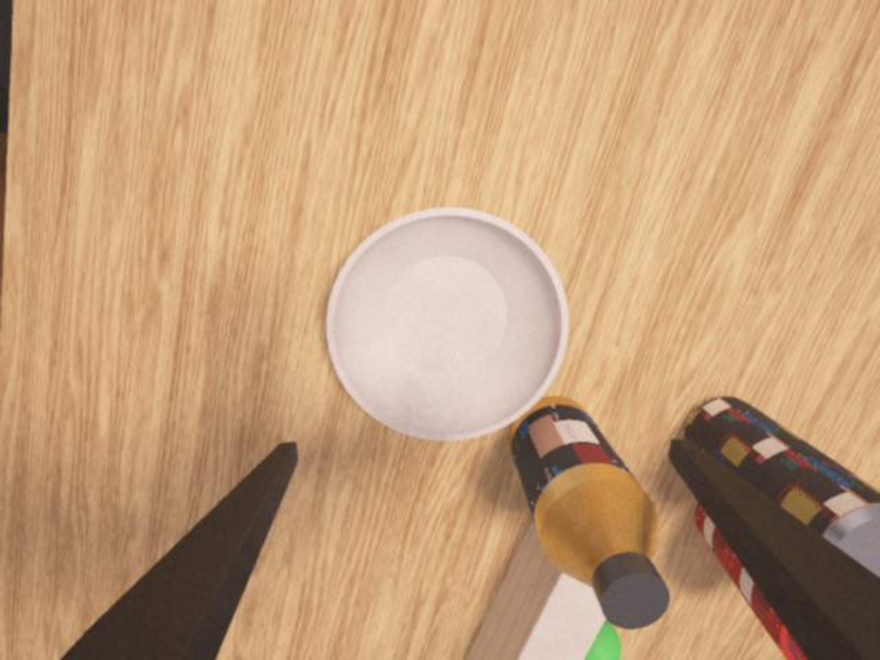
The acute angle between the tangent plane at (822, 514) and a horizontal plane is 90 degrees.
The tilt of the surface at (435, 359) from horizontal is 0 degrees.
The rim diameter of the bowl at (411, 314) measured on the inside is 13.6 centimeters.
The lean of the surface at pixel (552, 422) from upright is 0 degrees.
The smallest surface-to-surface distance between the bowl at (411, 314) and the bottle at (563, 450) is 1.4 centimeters.
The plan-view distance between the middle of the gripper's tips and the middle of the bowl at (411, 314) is 1.9 centimeters.
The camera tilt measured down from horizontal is 74 degrees.
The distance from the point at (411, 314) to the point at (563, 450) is 12.6 centimeters.
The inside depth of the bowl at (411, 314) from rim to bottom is 3.4 centimeters.
